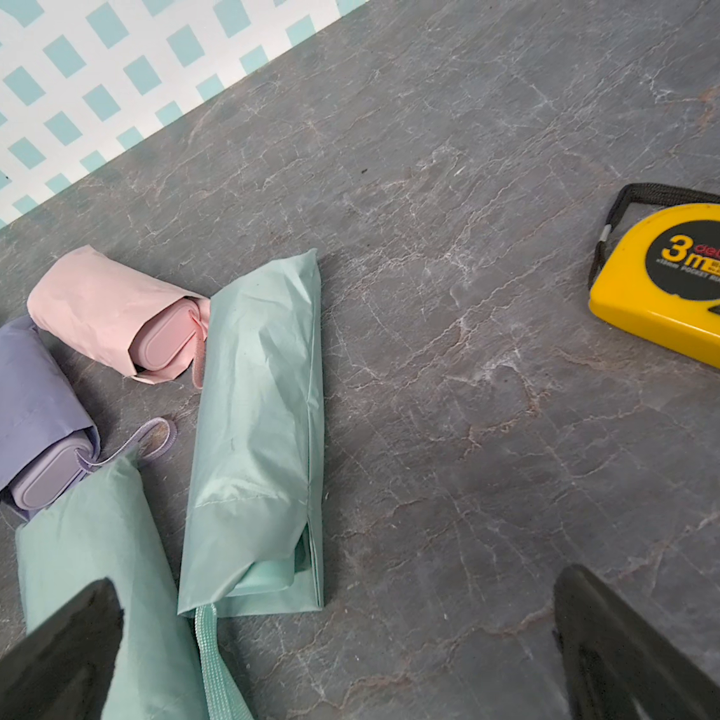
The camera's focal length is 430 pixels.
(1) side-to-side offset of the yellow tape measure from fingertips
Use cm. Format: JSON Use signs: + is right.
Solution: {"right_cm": 14.1}
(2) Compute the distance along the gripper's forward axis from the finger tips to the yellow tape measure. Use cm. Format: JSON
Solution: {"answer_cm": 10.0}
